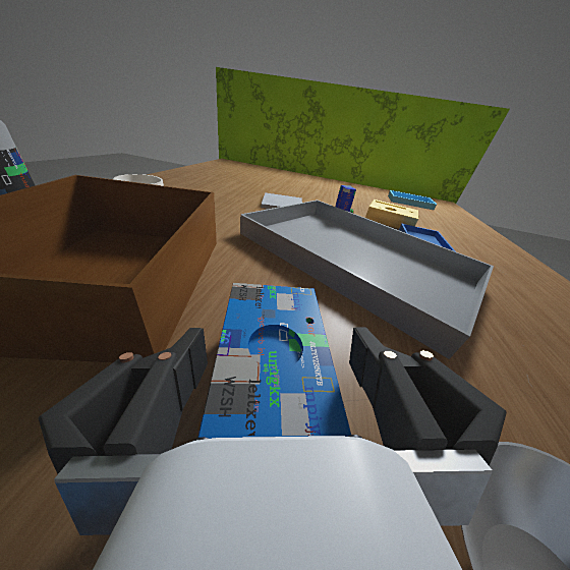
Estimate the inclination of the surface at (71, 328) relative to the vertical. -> 0 deg
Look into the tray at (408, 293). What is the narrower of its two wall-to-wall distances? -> 8 inches
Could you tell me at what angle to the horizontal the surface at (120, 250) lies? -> 0 deg
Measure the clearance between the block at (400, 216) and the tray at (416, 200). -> 7 inches
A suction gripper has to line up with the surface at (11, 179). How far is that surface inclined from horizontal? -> 90 deg
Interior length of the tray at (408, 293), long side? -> 12 inches
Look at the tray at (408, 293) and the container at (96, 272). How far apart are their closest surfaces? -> 2 inches
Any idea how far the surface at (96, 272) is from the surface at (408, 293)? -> 14 inches
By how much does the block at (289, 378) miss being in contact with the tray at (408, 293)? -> 3 inches
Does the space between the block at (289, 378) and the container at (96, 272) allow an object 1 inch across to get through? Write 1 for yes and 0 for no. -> 1
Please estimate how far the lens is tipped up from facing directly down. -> 54 deg
